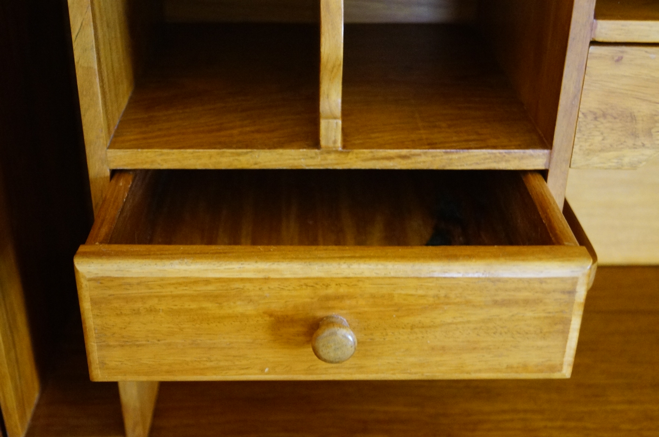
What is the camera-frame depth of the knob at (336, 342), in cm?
54.6
